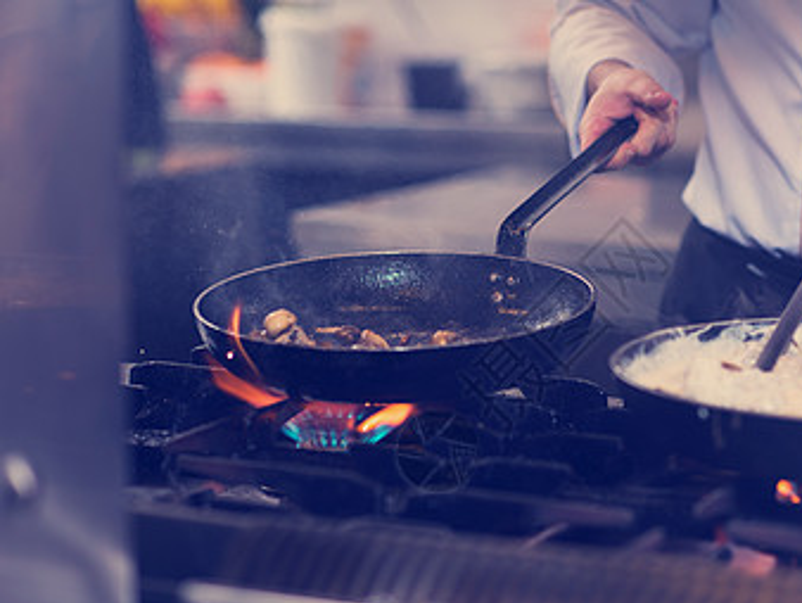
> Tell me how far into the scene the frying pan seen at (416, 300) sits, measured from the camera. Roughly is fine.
1590 mm
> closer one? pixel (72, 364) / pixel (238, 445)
pixel (72, 364)
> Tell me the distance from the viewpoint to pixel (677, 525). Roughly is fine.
1199 mm
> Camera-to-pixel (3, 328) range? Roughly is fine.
1030 mm
